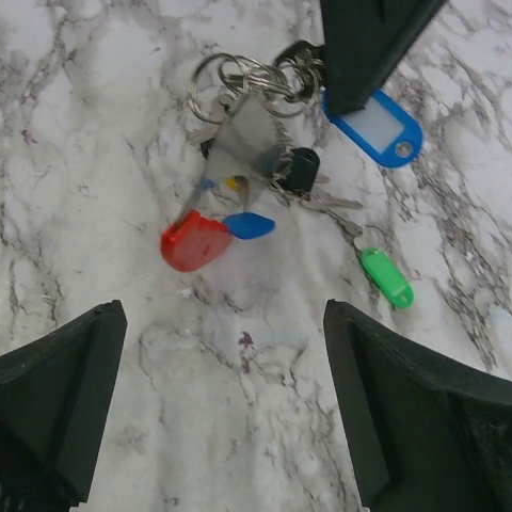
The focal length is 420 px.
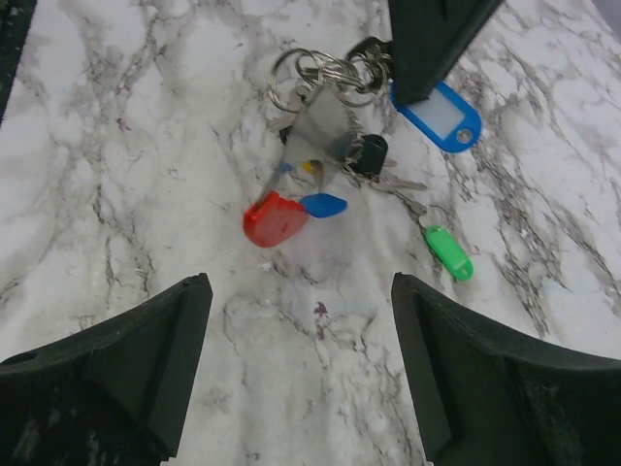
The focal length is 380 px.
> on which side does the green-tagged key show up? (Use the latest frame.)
Right
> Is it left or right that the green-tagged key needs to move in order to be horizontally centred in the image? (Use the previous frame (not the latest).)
Left
